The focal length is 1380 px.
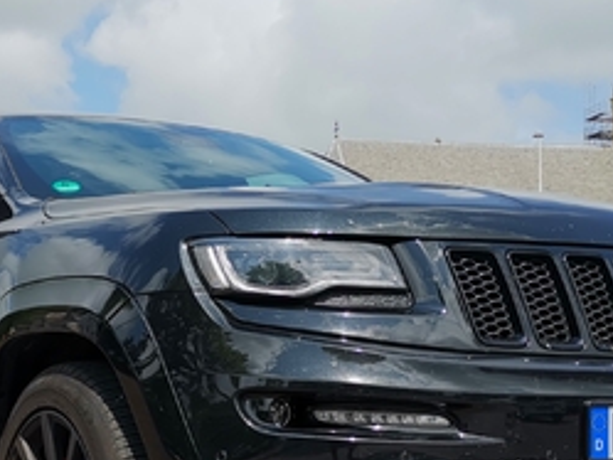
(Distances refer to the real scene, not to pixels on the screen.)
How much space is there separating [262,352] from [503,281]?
595 millimetres

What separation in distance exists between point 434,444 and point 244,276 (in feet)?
1.81

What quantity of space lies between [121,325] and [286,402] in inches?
19.5

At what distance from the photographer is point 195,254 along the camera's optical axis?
3111 mm

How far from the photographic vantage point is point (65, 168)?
4.26 m

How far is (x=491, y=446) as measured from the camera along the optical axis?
9.68 ft

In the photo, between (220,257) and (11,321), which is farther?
(11,321)

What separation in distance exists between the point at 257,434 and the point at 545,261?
2.69 ft

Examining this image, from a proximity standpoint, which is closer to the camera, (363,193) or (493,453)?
(493,453)

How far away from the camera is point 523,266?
3220 mm

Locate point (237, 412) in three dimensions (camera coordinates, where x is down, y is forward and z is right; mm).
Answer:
(388, 2920, -146)

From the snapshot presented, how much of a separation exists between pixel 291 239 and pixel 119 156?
152cm

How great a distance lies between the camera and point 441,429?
9.63 ft

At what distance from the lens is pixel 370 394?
114 inches

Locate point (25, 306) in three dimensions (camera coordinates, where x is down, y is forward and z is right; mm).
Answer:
(201, 3611, -745)

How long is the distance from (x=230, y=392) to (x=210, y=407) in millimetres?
59

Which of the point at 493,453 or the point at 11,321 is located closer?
the point at 493,453

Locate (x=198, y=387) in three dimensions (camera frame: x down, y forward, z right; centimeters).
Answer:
(34, 298, -23)

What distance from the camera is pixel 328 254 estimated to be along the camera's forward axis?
308 centimetres

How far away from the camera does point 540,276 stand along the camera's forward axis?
3231 mm

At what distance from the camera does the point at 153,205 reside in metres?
3.44
